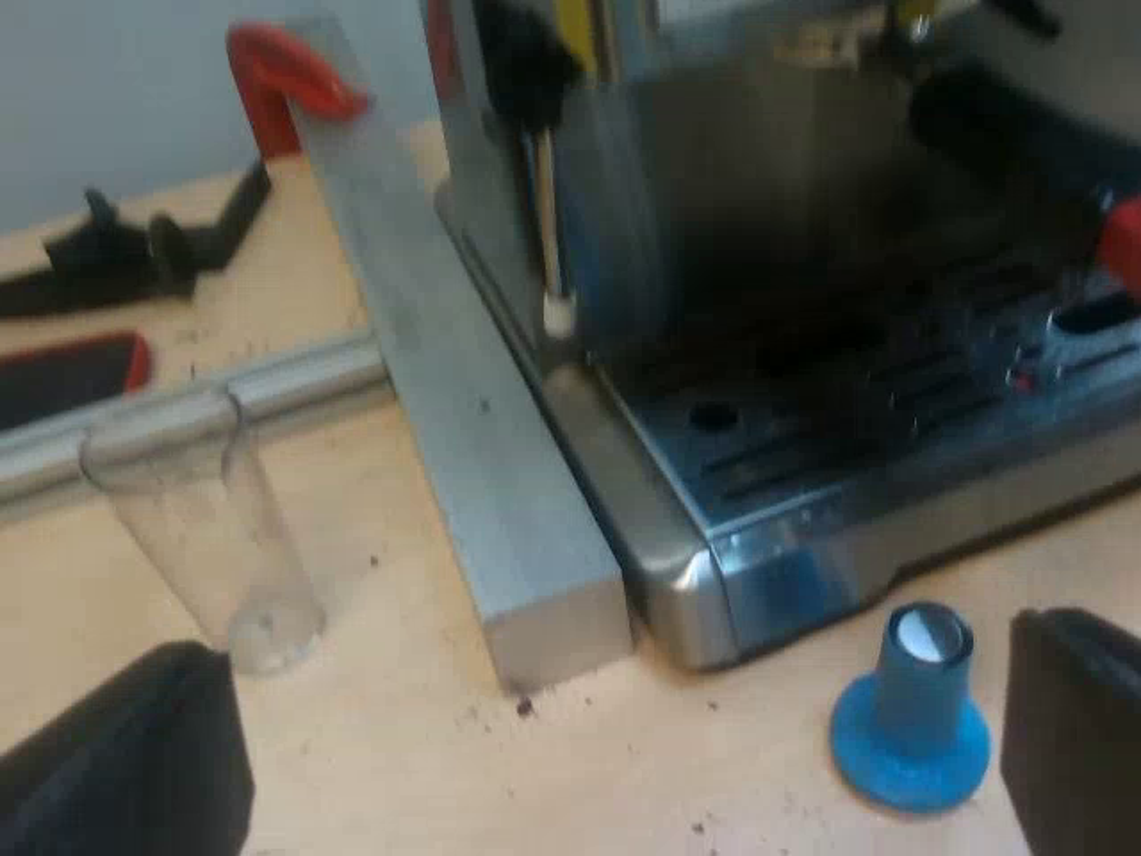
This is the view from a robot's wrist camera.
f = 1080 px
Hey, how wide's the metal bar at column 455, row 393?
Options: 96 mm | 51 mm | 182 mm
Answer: 51 mm
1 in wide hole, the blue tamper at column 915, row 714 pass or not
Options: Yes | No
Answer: No
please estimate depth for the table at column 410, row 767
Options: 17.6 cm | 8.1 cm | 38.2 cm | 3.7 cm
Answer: 38.2 cm
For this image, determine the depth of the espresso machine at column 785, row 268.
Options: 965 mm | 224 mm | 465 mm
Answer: 465 mm
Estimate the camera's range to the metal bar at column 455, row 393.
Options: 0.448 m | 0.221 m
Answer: 0.448 m
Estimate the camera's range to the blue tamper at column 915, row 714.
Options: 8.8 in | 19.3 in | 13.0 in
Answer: 13.0 in
